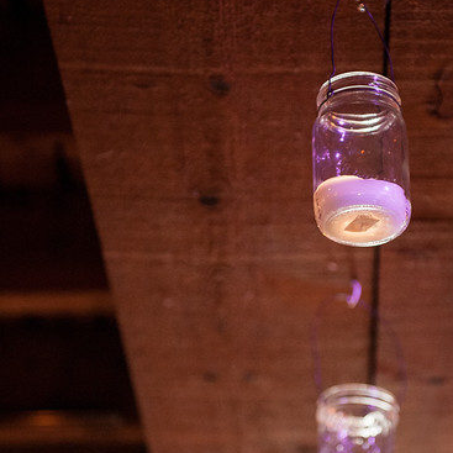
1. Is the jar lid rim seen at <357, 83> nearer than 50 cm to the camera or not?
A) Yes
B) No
B
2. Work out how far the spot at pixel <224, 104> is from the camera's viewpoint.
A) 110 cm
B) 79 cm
A
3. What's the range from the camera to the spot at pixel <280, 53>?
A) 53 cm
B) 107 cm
B
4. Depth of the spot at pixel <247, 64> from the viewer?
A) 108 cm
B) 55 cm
A
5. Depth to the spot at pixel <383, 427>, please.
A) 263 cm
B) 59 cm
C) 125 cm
C
